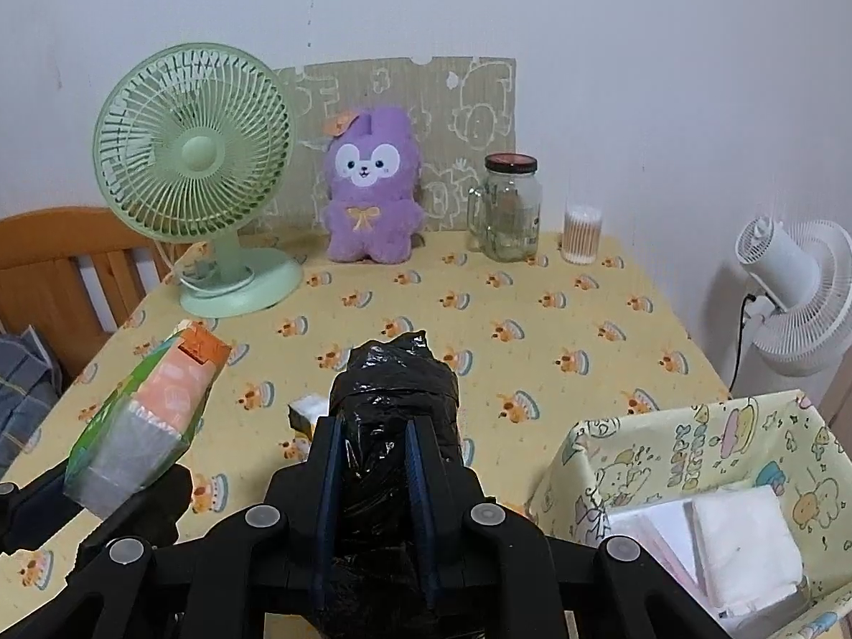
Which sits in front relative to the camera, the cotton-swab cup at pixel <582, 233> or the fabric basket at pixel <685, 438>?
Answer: fabric basket
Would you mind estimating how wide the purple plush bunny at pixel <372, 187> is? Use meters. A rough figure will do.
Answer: 0.12
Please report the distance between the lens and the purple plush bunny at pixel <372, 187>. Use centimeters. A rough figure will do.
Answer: 57
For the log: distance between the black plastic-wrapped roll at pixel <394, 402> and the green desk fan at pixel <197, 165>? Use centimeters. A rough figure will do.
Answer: 36
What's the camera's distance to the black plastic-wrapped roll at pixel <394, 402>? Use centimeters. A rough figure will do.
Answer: 12
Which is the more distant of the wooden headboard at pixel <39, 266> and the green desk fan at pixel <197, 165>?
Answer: wooden headboard
